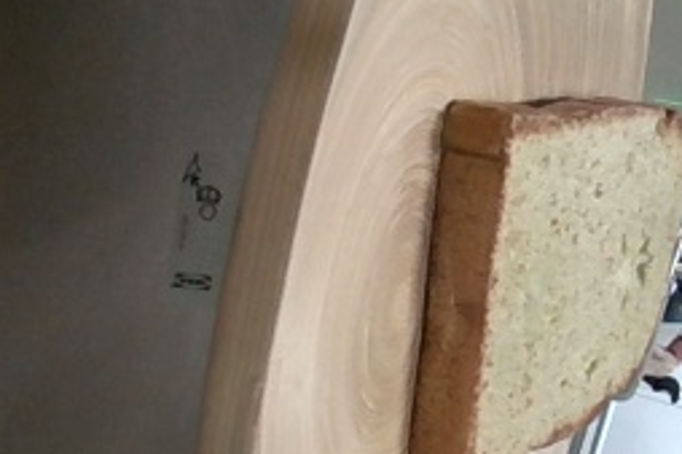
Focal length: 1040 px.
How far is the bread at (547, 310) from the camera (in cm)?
26.3
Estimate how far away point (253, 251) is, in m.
0.133
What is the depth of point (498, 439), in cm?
25.5
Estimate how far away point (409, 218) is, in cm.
21.7
